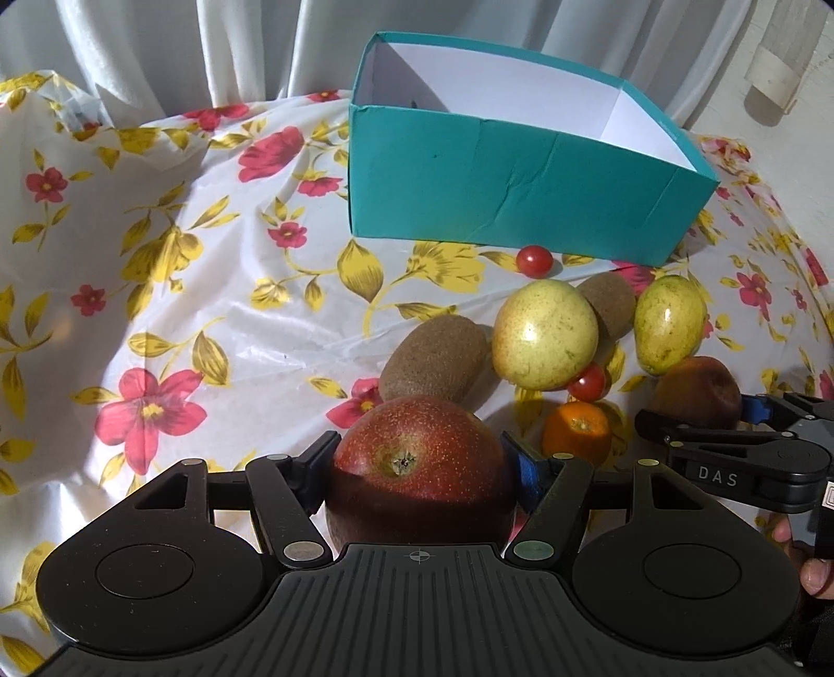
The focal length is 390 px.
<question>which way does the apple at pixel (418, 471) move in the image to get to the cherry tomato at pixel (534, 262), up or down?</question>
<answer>Up.</answer>
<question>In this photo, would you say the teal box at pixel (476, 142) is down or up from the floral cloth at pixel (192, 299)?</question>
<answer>Up.</answer>
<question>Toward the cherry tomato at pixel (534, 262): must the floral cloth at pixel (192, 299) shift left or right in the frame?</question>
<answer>Right.</answer>
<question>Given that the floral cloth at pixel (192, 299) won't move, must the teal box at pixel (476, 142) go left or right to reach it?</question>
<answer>Left.</answer>
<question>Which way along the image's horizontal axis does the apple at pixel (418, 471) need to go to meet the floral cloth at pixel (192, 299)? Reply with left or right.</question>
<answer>Left.</answer>
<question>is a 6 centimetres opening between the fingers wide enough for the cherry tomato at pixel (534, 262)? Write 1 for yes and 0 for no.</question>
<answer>1</answer>
